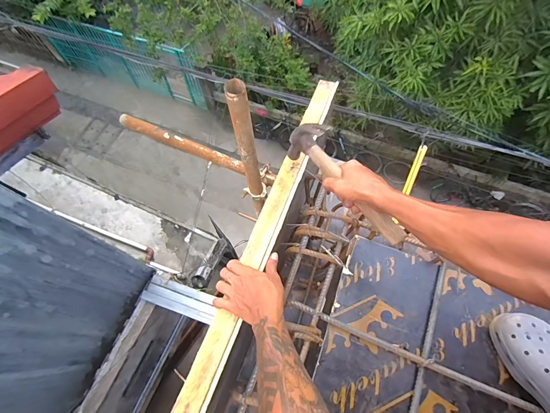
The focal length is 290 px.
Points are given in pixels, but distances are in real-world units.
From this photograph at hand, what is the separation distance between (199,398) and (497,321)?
55.7cm

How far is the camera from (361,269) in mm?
630

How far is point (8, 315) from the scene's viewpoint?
1.424 meters

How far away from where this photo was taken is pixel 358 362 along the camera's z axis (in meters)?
0.557

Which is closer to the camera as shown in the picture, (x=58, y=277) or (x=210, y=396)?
(x=210, y=396)

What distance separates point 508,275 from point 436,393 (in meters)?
0.355

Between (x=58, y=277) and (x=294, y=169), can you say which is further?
(x=58, y=277)

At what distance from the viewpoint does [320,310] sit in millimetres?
565

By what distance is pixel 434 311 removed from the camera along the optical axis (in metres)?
0.587

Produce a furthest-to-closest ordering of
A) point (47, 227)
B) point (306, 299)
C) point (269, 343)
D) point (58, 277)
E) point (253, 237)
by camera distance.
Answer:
point (58, 277), point (47, 227), point (306, 299), point (253, 237), point (269, 343)

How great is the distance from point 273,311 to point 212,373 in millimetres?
159

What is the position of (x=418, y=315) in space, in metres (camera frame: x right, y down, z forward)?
(0.289, 0.220, 0.588)

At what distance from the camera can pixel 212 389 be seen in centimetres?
47.0

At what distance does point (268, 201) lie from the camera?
0.595 meters

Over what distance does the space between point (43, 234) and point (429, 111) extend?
109.12 inches

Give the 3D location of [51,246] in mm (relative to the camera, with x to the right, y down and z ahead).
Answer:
(-1158, 205, 1510)

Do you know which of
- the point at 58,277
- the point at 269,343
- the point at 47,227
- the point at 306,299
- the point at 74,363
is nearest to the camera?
the point at 269,343

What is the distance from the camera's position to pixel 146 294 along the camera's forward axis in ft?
8.280

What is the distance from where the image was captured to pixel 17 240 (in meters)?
1.311

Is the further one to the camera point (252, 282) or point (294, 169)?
point (294, 169)

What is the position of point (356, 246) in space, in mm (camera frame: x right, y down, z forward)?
(182, 89, 647)

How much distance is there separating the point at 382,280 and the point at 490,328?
0.212 metres

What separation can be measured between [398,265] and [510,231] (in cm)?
33.8
